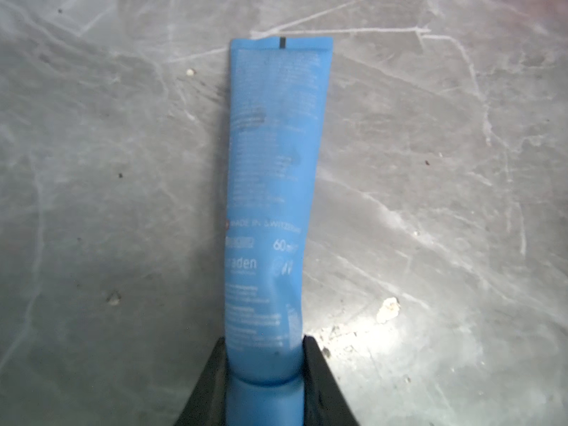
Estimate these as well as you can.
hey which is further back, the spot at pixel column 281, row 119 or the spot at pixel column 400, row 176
the spot at pixel column 400, row 176
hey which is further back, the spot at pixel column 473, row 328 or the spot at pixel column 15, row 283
the spot at pixel column 473, row 328
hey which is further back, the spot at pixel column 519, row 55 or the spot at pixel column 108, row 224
the spot at pixel column 519, row 55
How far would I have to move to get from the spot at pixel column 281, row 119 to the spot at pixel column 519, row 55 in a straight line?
16.1 centimeters
